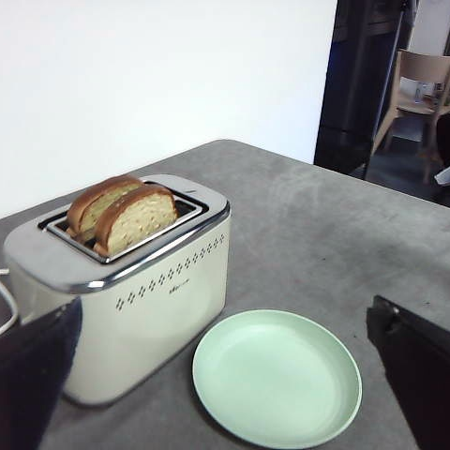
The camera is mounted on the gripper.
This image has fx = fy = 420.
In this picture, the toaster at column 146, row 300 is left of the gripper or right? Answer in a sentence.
For the toaster at column 146, row 300, it's left.
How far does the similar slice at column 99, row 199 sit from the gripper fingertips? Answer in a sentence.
The similar slice at column 99, row 199 is 35.2 centimetres away.
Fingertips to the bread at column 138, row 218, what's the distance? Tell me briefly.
Roughly 32.4 centimetres.
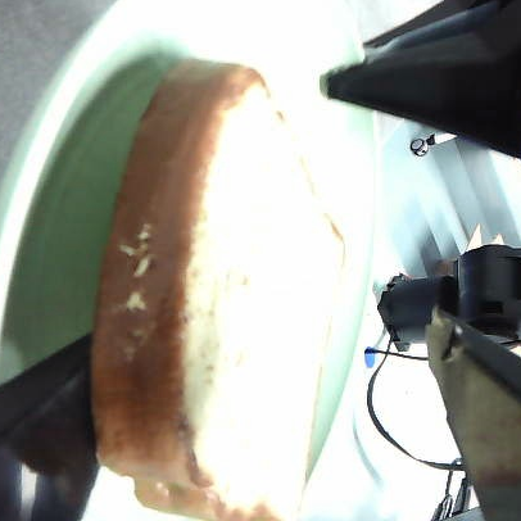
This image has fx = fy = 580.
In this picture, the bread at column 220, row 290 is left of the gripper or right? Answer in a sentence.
For the bread at column 220, row 290, it's left.
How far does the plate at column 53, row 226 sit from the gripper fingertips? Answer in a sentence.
The plate at column 53, row 226 is 5.6 centimetres away.
